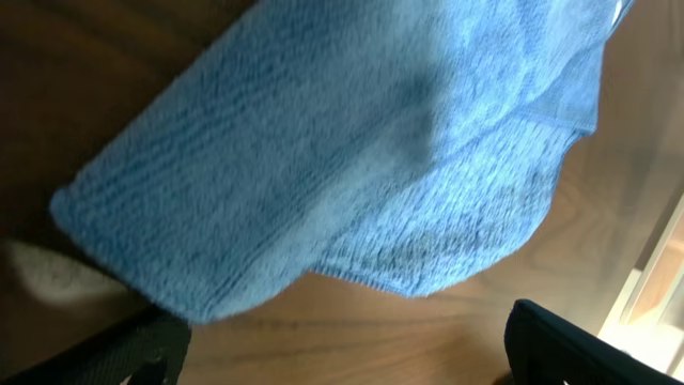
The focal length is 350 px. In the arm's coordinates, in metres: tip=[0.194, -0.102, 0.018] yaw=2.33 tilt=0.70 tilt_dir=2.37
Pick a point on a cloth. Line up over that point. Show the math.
Cloth: at (345, 153)
Spot straight below the gripper: (274, 256)
Offset right in the image: about 0.019 m
Offset up in the image: about 0.037 m
Image right, in the arm's axes = (cos(yaw), sin(yaw)) = (cos(2.33), sin(2.33)) = (-0.688, 0.725)
Image up, in the arm's axes = (-sin(yaw), cos(yaw)) = (-0.725, -0.688)
Move = offset right * image right + offset up * image up = 0.019 * (-0.688, 0.725) + 0.037 * (-0.725, -0.688) = (-0.040, -0.012) m
New position = tip + move = (0.194, -0.102) + (-0.040, -0.012) = (0.154, -0.114) m
Length of the move = sqrt((-0.040)^2 + (-0.012)^2) = 0.042 m
Lined up already (within 0.02 m)? 0.042 >= 0.02, so no
